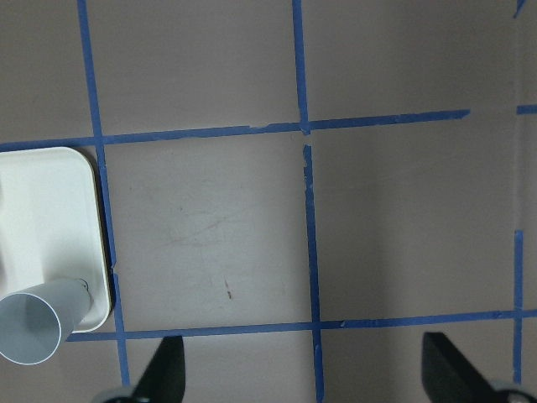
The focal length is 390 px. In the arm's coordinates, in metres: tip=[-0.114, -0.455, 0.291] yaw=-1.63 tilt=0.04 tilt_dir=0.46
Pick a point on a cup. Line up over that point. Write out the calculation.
Cup: at (39, 315)
Spot straight below the gripper: (288, 232)
Error right in the image ≈ -0.288 m
Error up in the image ≈ -0.087 m
Image right, in the arm's axes = (cos(yaw), sin(yaw)) = (cos(-1.63), sin(-1.63)) = (-0.059, -0.998)
Image up, in the arm's axes = (-sin(yaw), cos(yaw)) = (0.998, -0.059)
Move = error right · image right + error up · image up = -0.288 · (-0.059, -0.998) + (-0.087) · (0.998, -0.059) = (-0.070, 0.293) m
Target = tip + move = (-0.114, -0.455) + (-0.070, 0.293) = (-0.184, -0.162) m
Length of the move = √((-0.070)² + 0.293²) = 0.301 m
Lined up already (within 0.02 m)? 0.301 ≥ 0.02, so no
